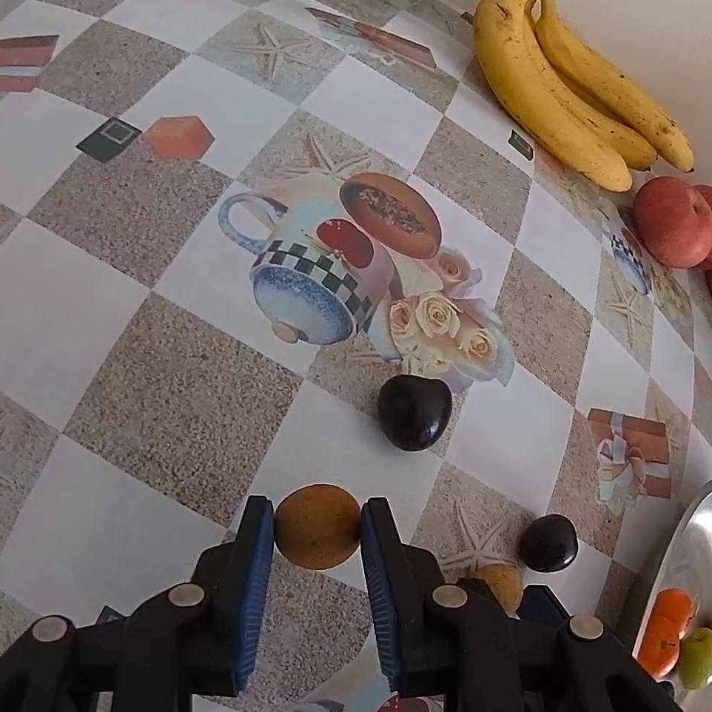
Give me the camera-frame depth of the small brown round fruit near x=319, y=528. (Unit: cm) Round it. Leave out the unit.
12

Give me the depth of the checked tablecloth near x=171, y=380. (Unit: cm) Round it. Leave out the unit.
15

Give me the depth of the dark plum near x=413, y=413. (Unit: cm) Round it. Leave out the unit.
16

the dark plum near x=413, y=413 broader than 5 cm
no

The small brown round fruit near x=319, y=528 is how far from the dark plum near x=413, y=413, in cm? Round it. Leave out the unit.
6

